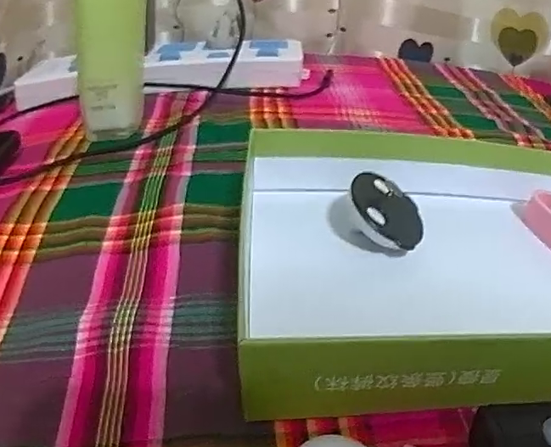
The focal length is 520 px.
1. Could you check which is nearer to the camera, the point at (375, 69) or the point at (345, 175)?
Of the point at (375, 69) and the point at (345, 175), the one in front from the camera's view is the point at (345, 175).
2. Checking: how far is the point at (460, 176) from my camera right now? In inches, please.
From where the picture was taken, the point at (460, 176) is about 10.7 in away.
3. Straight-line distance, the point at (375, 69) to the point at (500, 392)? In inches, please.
The Euclidean distance from the point at (375, 69) to the point at (500, 392) measures 16.1 in.
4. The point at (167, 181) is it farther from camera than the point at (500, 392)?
Yep
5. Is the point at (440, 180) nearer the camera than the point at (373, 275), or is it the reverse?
Checking the point at (440, 180) against the point at (373, 275), the one with less depth is the point at (373, 275).
